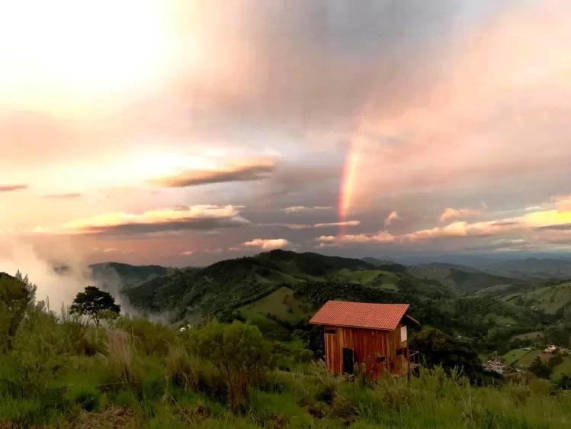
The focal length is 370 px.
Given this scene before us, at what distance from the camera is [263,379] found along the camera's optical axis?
770 centimetres

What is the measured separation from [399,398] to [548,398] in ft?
11.8

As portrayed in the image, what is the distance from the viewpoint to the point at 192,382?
665 centimetres

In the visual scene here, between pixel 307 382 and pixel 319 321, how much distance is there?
3097cm

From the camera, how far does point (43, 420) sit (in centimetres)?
457

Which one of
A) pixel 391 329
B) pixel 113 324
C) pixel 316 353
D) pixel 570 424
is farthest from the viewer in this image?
pixel 316 353

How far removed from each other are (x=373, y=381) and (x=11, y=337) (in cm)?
717

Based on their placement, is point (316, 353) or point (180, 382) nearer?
point (180, 382)

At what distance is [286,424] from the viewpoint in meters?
5.36

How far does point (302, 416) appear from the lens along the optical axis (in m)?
5.87

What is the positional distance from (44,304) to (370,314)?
109 feet

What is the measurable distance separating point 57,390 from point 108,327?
4.49 meters

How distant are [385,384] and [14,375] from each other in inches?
240

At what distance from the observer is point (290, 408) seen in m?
6.21

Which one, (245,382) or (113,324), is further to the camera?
(113,324)

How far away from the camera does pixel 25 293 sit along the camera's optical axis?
7.40 metres

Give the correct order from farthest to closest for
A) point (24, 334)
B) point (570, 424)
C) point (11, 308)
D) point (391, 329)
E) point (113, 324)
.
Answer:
point (391, 329) > point (113, 324) > point (11, 308) > point (24, 334) > point (570, 424)

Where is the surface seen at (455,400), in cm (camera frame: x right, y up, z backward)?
(292, -320, -630)

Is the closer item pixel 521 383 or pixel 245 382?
pixel 245 382

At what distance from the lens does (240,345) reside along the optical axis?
6490 millimetres

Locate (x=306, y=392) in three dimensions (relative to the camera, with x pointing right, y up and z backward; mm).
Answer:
(442, -3680, -7565)

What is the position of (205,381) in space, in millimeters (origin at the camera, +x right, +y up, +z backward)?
(-1481, -3094, -6799)

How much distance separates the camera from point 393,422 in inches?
219
